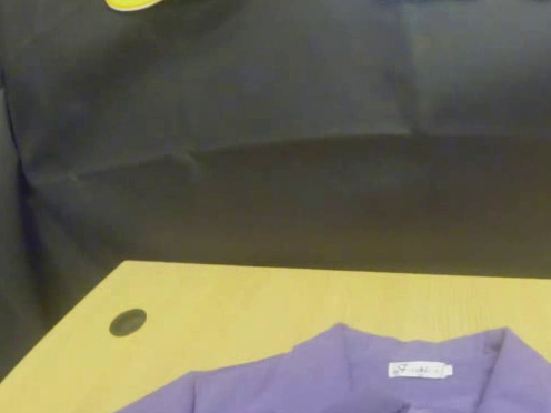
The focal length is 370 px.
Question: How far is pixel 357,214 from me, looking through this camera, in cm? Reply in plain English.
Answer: The camera is separated from pixel 357,214 by 38.3 centimeters.

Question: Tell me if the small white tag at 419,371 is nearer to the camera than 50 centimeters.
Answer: yep

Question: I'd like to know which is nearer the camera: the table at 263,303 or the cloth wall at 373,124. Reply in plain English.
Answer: Between the table at 263,303 and the cloth wall at 373,124, the one more in the foreground is the cloth wall.

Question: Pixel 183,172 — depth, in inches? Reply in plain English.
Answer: The distance from the camera to pixel 183,172 is 18.3 inches.

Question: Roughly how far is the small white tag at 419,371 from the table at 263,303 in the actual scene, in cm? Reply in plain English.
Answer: Going straight from the small white tag at 419,371 to the table at 263,303 covers 20.0 centimeters.

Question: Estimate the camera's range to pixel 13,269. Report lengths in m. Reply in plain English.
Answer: The distance from the camera to pixel 13,269 is 0.840 meters.

